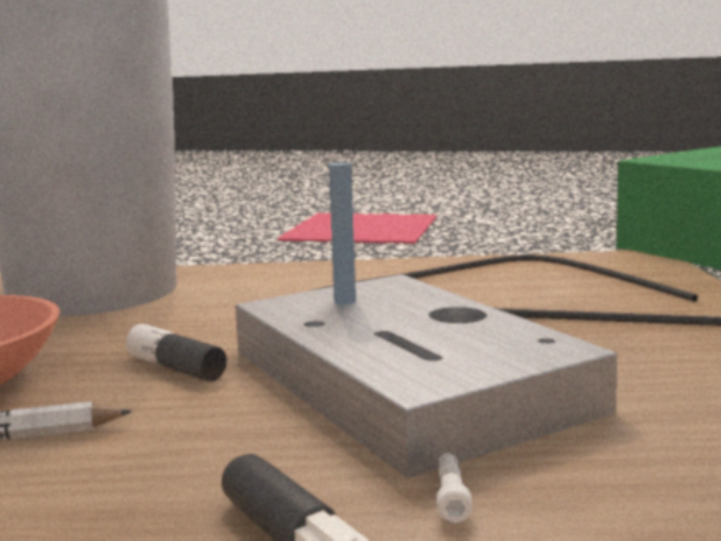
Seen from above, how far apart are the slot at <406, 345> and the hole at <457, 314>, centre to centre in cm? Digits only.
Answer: 4
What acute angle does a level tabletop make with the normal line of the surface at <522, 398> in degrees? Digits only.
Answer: 0
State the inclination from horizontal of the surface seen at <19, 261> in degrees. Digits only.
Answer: 87
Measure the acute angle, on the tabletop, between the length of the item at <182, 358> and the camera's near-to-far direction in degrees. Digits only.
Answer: 50
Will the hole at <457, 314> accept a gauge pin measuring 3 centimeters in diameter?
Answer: no
